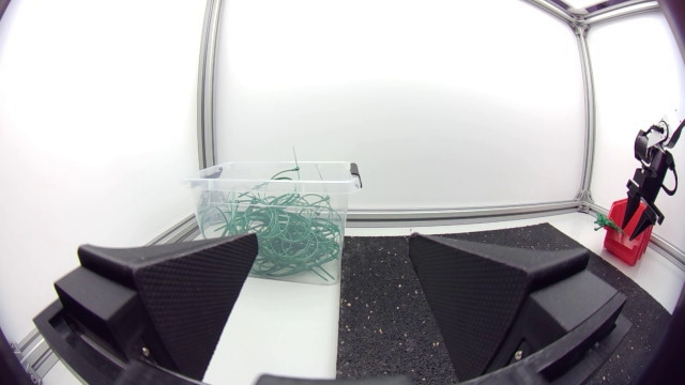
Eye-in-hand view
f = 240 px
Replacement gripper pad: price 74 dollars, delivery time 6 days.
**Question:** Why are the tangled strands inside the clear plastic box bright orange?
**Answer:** The tangled strands inside the clear plastic box are green, not orange.

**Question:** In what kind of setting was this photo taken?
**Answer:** It was taken inside an enclosure with plain white walls and a metal frame.

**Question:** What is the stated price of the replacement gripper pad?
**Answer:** 74 dollars.

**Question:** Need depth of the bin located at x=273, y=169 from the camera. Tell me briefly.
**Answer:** About 48.0 cm.

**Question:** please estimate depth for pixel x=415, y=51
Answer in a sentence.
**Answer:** I'd estimate 55.2 cm.

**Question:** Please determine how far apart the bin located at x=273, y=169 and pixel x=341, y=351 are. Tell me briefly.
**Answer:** Estimated: 35.9 cm.

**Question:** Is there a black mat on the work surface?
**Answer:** Yes, there is.

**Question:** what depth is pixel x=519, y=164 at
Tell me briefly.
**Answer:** About 59.5 cm from the camera.

